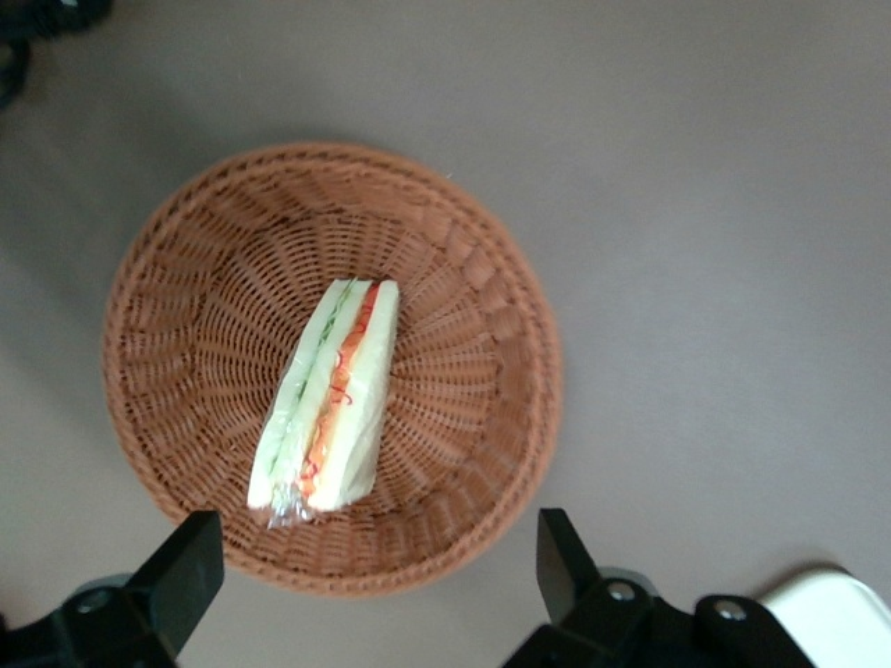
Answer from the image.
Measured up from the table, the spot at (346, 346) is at 6.7 centimetres.
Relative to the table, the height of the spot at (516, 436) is 2.9 centimetres.
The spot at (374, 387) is 7.5 centimetres above the table.
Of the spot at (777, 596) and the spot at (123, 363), the spot at (777, 596) is lower.
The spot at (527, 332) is 4.1 centimetres above the table.
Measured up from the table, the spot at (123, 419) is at 5.5 centimetres.
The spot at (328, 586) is 4.6 centimetres above the table.
